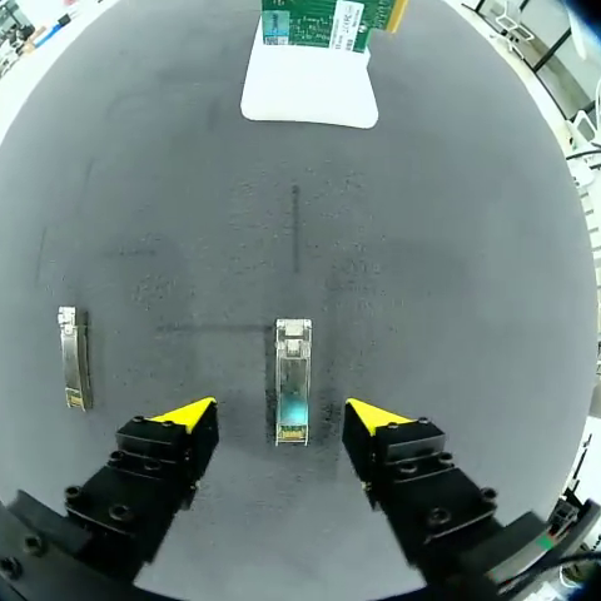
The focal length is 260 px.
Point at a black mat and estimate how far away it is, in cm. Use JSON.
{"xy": [298, 226], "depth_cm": 11.9}
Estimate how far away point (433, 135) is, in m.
0.13
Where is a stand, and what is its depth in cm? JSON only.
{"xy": [309, 92], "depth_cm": 12.0}
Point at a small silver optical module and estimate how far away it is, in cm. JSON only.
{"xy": [294, 382], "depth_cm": 11.2}
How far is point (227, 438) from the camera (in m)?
0.11
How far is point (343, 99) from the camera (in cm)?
12.1
